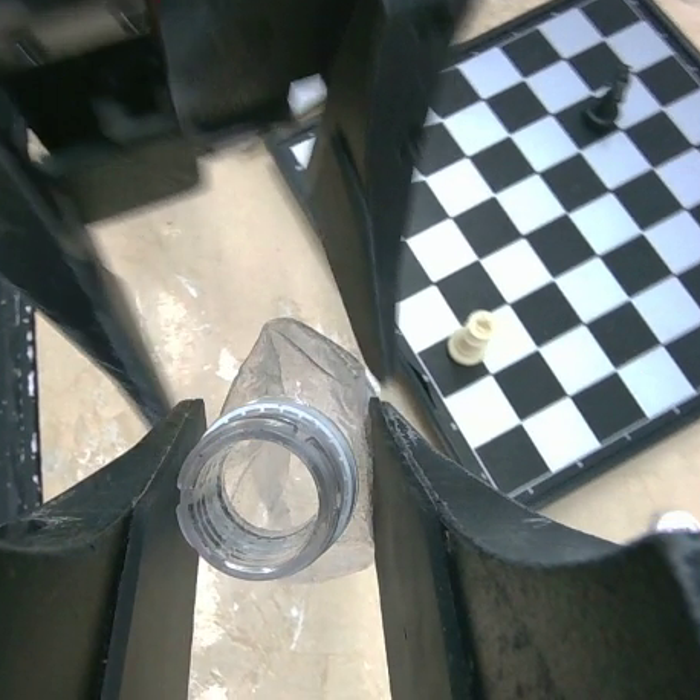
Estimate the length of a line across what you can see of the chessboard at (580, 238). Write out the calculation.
Actual size ≈ 31.3 cm
Endpoints: (473, 40), (681, 425)
Apparent size = √((681 - 473)² + (425 - 40)²) = 438 px
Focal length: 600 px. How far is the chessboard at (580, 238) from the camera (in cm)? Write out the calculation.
Distance from the camera = focal length · actual size / apparent size = 600 · 31.3 / 438 = 42.9 cm
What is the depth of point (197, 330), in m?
0.43
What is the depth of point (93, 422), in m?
0.42
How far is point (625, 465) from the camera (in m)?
0.39
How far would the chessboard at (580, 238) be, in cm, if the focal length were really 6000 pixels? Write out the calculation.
Distance from the camera = focal length · actual size / apparent size = 6000 · 31.3 / 438 = 428.8 cm
